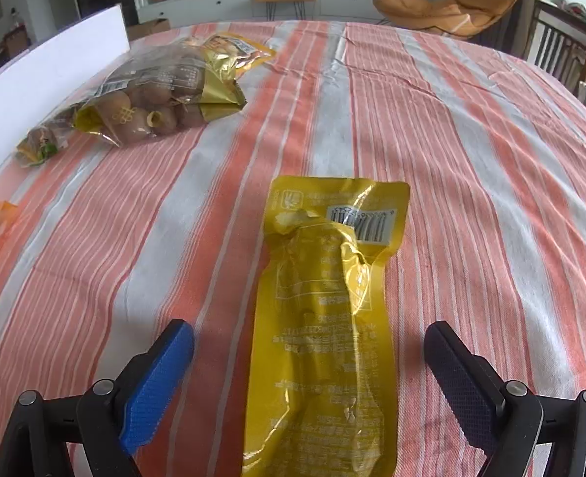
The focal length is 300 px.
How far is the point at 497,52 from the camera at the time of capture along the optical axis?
0.359m

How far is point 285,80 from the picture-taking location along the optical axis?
0.243m

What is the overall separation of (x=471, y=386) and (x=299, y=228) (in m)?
0.081

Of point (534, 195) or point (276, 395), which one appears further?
point (534, 195)

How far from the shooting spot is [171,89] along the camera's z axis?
171 millimetres

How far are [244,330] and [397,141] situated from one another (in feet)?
0.492

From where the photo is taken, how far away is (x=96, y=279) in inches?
4.93

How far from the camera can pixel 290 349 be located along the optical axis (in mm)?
90

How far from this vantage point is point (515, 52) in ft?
4.572

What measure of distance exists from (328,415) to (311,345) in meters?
0.022

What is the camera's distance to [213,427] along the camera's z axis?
0.089 meters

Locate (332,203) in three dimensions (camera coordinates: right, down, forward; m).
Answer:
(0.016, -0.015, 0.125)

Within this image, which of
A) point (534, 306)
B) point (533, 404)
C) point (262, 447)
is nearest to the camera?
point (533, 404)

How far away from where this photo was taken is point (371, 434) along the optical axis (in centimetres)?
7.1

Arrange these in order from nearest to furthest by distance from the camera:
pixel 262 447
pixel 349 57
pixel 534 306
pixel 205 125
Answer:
1. pixel 262 447
2. pixel 534 306
3. pixel 205 125
4. pixel 349 57

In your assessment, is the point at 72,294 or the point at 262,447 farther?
the point at 72,294

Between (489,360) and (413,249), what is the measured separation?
0.062 meters

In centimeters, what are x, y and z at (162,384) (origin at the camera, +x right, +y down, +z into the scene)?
(-4.2, 4.5, 8.0)

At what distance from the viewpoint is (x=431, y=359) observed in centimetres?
9.5

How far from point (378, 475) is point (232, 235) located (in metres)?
0.115

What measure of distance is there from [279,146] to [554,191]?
197mm

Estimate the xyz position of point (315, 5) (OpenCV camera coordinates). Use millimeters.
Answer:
(154, -1835, 1845)

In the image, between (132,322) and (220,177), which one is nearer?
(132,322)
